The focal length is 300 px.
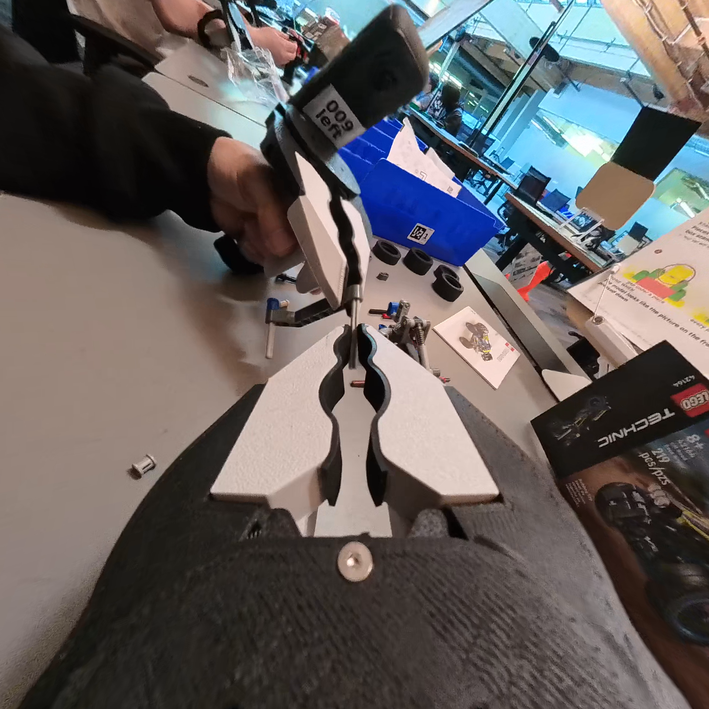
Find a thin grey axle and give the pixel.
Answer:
[355, 334]

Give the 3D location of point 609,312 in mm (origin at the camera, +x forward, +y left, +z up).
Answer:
(360, -308, 51)

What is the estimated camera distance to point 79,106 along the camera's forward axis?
0.20m

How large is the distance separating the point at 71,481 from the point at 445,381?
0.932 feet

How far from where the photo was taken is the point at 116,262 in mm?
213

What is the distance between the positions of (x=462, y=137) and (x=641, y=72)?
3.68 meters

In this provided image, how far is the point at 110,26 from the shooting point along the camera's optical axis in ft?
2.64

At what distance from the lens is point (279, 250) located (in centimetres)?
17.9

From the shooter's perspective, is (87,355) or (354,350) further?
(87,355)

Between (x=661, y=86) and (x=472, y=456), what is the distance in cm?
803.3

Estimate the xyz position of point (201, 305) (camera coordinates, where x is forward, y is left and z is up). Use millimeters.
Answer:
(225, 116, 37)

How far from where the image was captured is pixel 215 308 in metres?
0.23

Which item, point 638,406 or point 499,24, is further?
point 499,24

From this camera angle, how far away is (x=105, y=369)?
0.16 m

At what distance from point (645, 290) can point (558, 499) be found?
16.94 inches

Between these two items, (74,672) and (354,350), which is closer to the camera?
(74,672)

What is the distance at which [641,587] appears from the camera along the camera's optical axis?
0.22 meters

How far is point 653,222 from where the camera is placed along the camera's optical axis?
4886 mm
